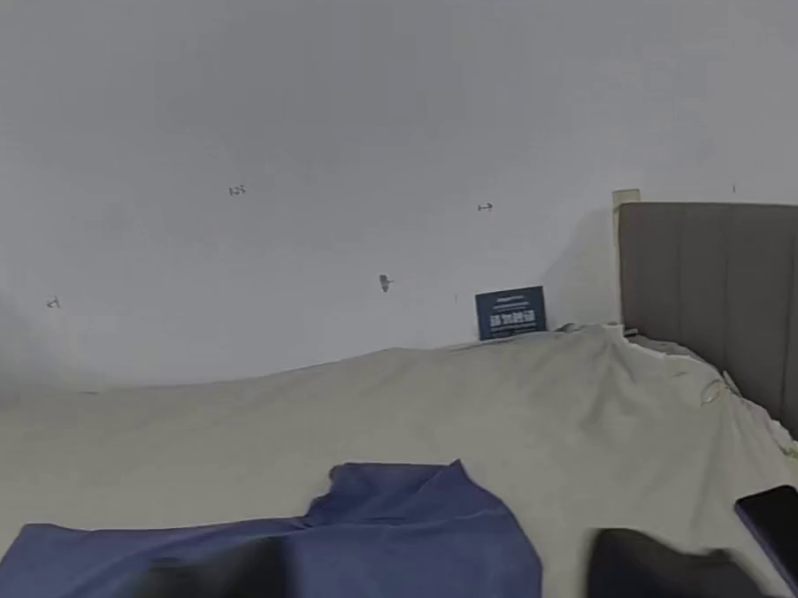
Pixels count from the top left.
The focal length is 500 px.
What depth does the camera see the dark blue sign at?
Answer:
Depth: 128.2 cm.
